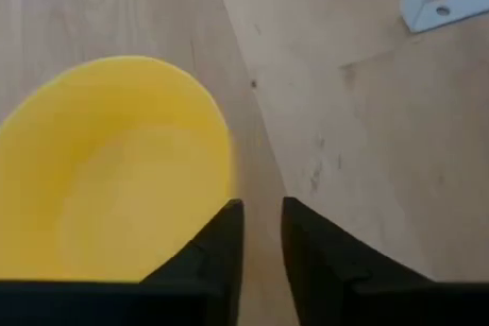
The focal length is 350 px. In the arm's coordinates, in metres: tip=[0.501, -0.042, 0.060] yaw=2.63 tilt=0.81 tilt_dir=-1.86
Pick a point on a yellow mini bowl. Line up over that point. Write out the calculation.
Yellow mini bowl: pixel (100, 184)
Where the gripper would land: (276, 242)
Error right in the image ≈ -0.083 m
Error up in the image ≈ 0.027 m
Image right, in the arm's axes = (cos(yaw), sin(yaw)) = (cos(2.63), sin(2.63)) = (-0.872, 0.490)
Image up, in the arm's axes = (-sin(yaw), cos(yaw)) = (-0.490, -0.872)
Move = error right × image right + error up × image up = -0.083 × (-0.872, 0.490) + 0.027 × (-0.490, -0.872) = (0.059, -0.064) m
New position = tip + move = (0.501, -0.042) + (0.059, -0.064) = (0.560, -0.106) m
Length of the move = √(0.059² + (-0.064)²) = 0.087 m
Lined up before moving (within 0.02 m)? 0.087 ≥ 0.02, so no
